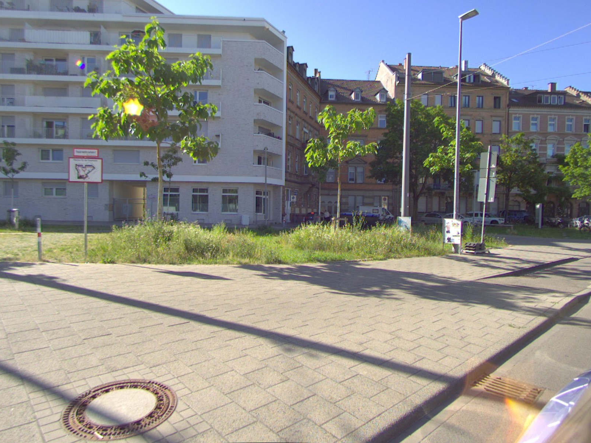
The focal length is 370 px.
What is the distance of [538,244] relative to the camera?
18.7m

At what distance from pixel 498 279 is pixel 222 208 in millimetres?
28225

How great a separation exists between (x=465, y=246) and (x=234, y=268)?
1128cm

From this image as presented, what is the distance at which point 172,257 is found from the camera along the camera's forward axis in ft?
29.5

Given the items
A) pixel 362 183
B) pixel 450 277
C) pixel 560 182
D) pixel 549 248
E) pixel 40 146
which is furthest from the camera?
pixel 560 182

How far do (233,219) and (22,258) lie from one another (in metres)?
26.1

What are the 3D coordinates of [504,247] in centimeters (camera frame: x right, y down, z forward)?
(889, 108, 1637)

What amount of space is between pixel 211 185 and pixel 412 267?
2707cm

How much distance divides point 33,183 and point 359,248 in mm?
33588

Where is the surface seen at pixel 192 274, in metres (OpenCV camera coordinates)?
(-2.06, 1.02, 7.22)

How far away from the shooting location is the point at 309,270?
836 cm

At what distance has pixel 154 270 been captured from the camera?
7.43 m

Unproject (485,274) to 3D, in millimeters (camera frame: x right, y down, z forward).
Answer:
(4596, 1250, 9302)

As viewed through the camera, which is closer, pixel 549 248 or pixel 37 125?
pixel 549 248

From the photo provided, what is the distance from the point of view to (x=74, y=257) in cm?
833

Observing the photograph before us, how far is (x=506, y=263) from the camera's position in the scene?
1150cm

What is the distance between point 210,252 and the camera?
9.64 metres

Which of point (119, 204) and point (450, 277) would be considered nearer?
point (450, 277)

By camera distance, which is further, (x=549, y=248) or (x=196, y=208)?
(x=196, y=208)

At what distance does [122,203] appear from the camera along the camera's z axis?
3413 centimetres

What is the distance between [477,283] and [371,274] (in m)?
2.20

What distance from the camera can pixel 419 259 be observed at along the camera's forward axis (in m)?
11.2

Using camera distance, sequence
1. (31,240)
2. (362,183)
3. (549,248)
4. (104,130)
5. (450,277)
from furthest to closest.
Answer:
(362,183), (549,248), (31,240), (104,130), (450,277)
